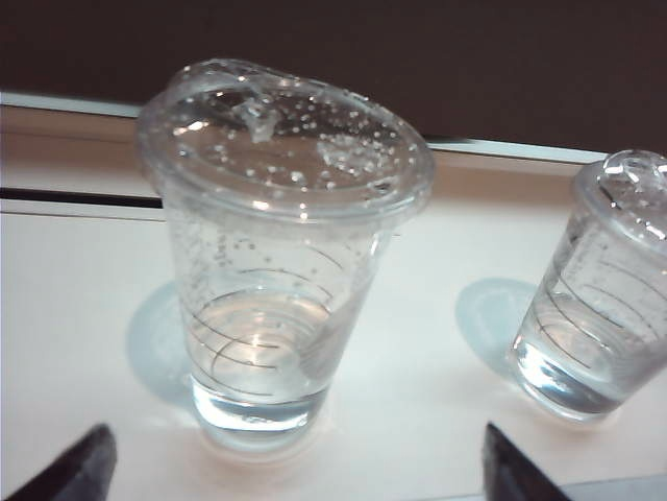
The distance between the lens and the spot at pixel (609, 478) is 0.246 metres.
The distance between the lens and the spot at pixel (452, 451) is 0.241 metres.
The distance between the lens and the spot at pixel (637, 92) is 0.500 metres.
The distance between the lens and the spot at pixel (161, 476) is 0.206 metres.
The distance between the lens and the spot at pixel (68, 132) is 0.413 metres.
